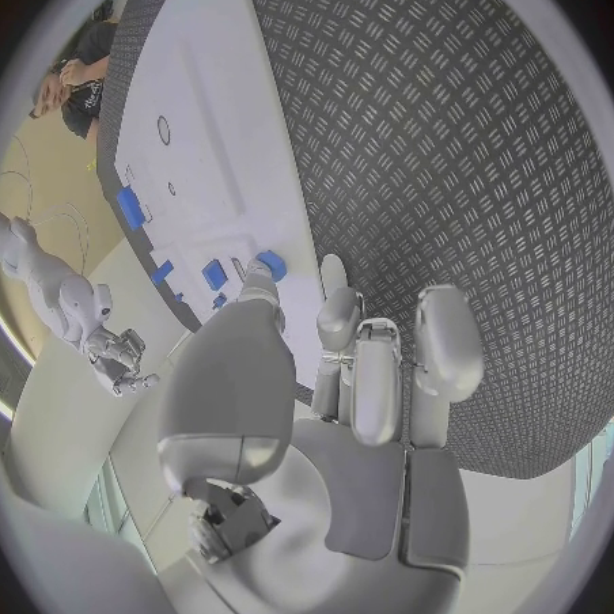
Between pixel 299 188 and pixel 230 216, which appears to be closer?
pixel 299 188

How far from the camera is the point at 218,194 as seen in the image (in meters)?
0.12

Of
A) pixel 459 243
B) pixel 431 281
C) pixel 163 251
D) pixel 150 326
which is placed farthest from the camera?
pixel 150 326

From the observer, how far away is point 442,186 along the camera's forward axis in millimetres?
65

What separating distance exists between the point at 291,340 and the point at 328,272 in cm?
10.7

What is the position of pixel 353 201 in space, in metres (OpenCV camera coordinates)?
(0.025, -0.046, 0.092)

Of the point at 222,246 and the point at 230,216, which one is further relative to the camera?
the point at 222,246

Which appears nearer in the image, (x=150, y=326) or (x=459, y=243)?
(x=459, y=243)

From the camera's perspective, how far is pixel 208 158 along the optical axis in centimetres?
10.4

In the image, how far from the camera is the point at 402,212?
8.2 cm

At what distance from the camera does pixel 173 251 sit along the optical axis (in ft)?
0.77

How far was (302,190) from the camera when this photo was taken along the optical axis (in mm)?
103

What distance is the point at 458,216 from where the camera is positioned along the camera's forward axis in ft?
0.22

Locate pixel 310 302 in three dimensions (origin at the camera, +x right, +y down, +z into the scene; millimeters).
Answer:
(3, -3, 157)

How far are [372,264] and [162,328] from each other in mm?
1894

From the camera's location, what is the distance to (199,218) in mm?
151

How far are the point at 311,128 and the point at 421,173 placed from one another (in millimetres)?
57

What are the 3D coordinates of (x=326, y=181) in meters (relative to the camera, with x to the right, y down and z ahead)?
(0.011, -0.055, 0.093)

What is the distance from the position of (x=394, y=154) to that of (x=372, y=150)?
1.0 centimetres

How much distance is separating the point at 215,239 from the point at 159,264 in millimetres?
245

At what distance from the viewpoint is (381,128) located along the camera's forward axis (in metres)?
0.07

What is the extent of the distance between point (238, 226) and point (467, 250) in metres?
0.16

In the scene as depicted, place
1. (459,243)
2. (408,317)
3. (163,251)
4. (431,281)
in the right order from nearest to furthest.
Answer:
(459,243), (431,281), (408,317), (163,251)
